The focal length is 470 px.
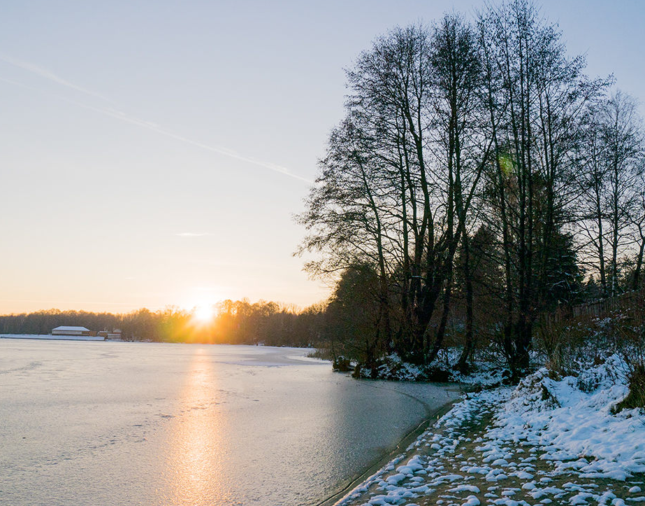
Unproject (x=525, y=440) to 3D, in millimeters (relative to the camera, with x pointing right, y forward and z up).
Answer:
(2674, 6157, -2470)

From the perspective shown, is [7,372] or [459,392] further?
[7,372]

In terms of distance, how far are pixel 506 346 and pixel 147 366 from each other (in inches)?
674

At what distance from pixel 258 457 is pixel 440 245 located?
501 inches

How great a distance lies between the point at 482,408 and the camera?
983 centimetres

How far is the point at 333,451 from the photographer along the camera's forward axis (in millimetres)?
6518

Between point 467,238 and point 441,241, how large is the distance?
1.04 m

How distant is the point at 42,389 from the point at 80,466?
8761 millimetres

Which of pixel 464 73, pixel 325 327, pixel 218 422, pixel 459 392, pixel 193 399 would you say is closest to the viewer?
pixel 218 422

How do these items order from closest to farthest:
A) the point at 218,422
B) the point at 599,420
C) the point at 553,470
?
1. the point at 553,470
2. the point at 599,420
3. the point at 218,422

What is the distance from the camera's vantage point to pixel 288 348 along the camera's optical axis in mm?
66925

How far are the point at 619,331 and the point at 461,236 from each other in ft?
26.4

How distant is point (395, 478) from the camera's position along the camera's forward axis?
4.91 metres

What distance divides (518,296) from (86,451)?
1186 centimetres

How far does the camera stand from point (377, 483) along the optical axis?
15.8 feet

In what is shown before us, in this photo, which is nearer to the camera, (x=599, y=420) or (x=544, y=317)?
(x=599, y=420)

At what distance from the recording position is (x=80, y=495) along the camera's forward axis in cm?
462

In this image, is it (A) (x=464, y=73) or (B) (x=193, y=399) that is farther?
(A) (x=464, y=73)

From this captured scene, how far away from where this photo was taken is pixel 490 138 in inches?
624

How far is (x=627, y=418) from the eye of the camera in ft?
18.0

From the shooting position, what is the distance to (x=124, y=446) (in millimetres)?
6664

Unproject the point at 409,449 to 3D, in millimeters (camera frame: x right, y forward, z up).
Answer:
(1205, 6504, -2725)

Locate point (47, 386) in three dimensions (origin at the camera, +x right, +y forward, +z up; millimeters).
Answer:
(-7855, 13631, -3825)
